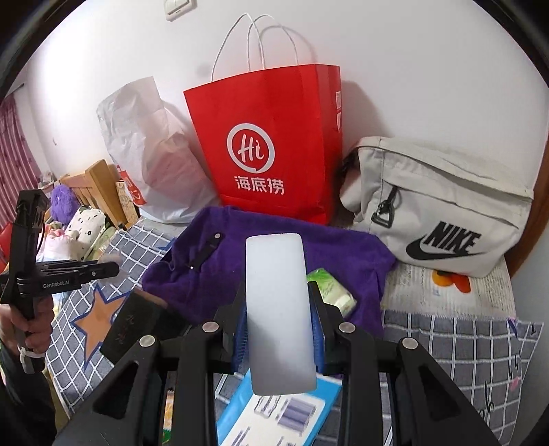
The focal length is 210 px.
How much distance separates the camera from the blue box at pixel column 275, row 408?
Looks like 14.1 cm.
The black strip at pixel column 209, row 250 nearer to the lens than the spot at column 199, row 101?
No
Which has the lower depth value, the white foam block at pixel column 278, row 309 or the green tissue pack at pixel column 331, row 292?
The white foam block is closer.
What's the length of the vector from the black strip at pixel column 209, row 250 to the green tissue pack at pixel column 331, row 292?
My estimate is 22.7 cm.
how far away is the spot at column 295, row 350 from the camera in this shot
Around 8.3 cm.
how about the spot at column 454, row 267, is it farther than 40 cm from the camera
No
